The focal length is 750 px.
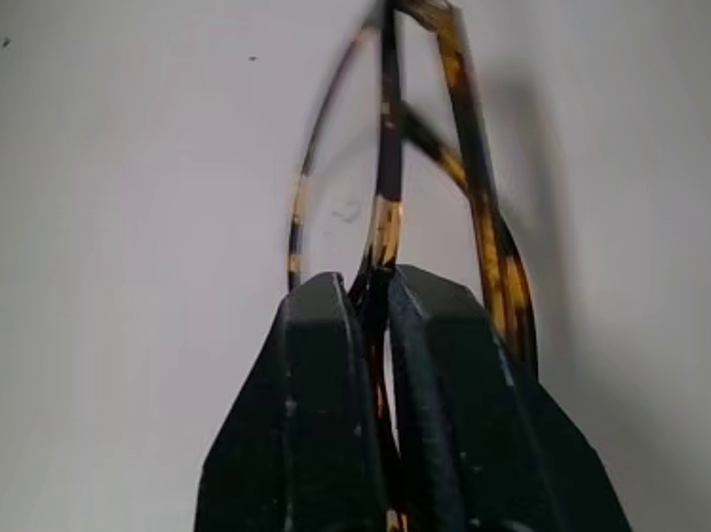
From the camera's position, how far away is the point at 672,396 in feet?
0.436

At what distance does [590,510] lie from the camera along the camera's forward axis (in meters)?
0.065

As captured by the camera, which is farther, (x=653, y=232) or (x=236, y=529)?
(x=653, y=232)

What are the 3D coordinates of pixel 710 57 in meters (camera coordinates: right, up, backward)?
(0.075, 0.045, -0.165)

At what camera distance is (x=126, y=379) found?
0.134 meters

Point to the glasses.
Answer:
(424, 141)

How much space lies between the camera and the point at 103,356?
13.6 cm

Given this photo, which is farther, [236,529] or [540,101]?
[540,101]

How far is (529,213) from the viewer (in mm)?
147

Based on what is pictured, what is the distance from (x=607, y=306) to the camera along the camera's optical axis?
0.140 metres

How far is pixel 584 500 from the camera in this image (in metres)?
0.065

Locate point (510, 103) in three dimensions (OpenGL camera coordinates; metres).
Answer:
(0.032, 0.034, -0.158)

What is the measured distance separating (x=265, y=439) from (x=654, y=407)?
0.286 ft

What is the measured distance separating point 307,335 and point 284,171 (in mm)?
76

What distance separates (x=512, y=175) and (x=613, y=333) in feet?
0.118

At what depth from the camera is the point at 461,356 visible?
0.075 metres

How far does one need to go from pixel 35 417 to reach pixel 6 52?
0.293 feet
